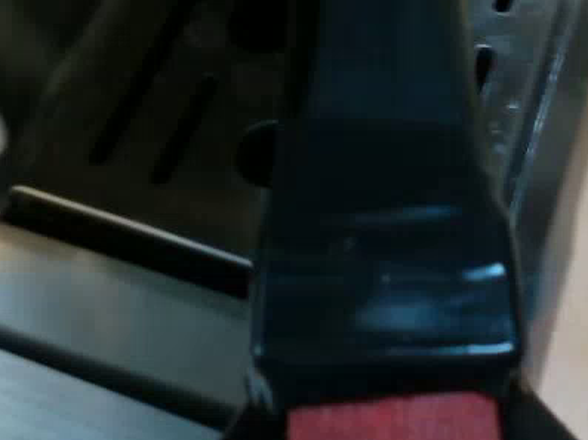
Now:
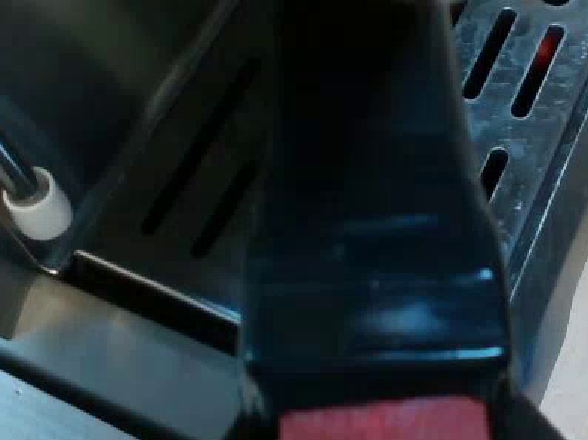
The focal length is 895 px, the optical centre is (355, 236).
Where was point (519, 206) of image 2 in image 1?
[513, 104]
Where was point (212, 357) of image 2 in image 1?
[186, 292]
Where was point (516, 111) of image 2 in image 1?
[498, 7]
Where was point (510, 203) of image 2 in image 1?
[503, 102]
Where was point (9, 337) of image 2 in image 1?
out of view
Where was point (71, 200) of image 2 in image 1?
[9, 129]
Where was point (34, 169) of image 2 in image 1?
out of view
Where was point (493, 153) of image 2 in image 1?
[481, 51]
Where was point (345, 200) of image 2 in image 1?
moved
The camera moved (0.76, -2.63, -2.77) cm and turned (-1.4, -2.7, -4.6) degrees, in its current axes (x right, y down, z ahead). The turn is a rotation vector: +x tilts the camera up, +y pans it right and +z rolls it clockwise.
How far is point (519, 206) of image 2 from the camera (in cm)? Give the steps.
Same point in image 1: (513, 104)
Lens distortion: small
Without the rotation = (513, 104) rotated by (1.4, 2.7, 4.6) degrees = (569, 95)
Shift in y = 95 − 206 = -111 px
Pixels from centre = 95 − 236 = -141 px
Depth = (focal length × move down − pixels from centre × move ahead) ÷ shift = (895 × (-2.63) − (-141) × (-2.77)) ÷ (-111) = (-2353.85 − 390.57) ÷ (-111) = -2744.42 ÷ (-111) = 24.7 cm
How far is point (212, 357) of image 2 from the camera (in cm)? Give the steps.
Same point in image 1: (186, 292)
Lens distortion: small
Without the rotation = (186, 292) rotated by (1.4, 2.7, 4.6) degrees = (226, 258)
Shift in y = 258 − 357 = -99 px
Pixels from centre = 258 − 236 = 22 px
Depth = (focal length × move down − pixels from centre × move ahead) ÷ shift = (895 × (-2.63) − 22 × (-2.77)) ÷ (-99) = (-2353.85 − (-60.94)) ÷ (-99) = -2292.91 ÷ (-99) = 23.2 cm
